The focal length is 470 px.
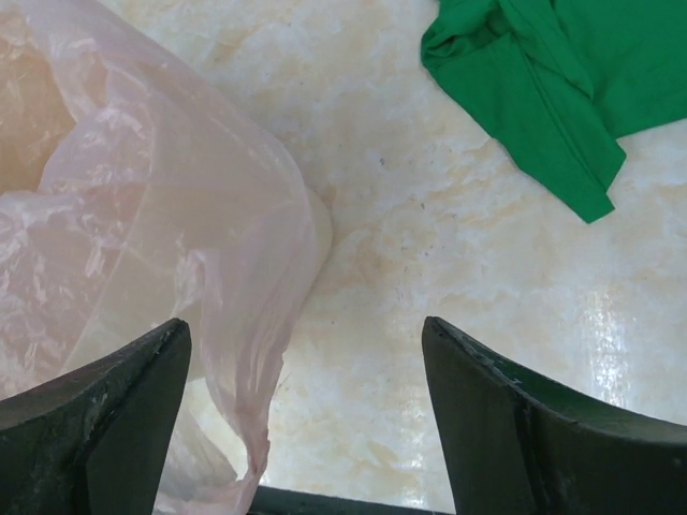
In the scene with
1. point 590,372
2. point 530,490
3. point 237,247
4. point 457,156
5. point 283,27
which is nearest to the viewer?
point 530,490

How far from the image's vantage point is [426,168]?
0.416 meters

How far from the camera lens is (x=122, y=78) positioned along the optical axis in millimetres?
172

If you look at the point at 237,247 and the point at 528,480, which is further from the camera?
the point at 237,247

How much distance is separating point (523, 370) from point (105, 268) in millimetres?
149

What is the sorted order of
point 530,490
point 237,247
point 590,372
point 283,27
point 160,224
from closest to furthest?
1. point 530,490
2. point 160,224
3. point 237,247
4. point 590,372
5. point 283,27

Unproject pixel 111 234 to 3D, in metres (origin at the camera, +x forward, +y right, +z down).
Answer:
(0.169, -0.087, -0.009)

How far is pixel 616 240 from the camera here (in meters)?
0.365

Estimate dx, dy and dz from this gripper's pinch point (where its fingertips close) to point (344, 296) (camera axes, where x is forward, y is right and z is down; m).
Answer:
(0.281, 0.012, 0.015)

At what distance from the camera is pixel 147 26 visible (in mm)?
532

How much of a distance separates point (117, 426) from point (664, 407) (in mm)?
385

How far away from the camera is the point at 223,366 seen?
198 mm

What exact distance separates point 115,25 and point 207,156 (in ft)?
0.236

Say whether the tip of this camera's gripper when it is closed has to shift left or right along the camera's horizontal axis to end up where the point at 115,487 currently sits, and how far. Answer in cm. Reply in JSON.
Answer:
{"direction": "left", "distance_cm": 3.3}

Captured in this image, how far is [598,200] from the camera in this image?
364mm

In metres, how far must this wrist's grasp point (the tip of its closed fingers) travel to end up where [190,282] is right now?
0.061

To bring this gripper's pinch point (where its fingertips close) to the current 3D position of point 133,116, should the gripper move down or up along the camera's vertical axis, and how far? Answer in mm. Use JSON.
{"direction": "up", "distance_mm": 74}

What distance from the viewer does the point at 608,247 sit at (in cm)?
36.7

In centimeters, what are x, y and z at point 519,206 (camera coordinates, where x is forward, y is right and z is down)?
(38.9, 14.3, -4.2)

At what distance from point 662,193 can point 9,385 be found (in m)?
0.426

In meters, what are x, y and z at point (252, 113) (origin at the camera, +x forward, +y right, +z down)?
(0.477, -0.095, -0.149)

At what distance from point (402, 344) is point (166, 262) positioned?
0.885 feet

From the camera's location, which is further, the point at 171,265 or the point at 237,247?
the point at 237,247

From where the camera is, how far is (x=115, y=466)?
0.089 metres

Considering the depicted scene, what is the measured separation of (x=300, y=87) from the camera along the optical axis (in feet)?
1.516

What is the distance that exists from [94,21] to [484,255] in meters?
0.318

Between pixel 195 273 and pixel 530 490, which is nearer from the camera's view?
pixel 530 490
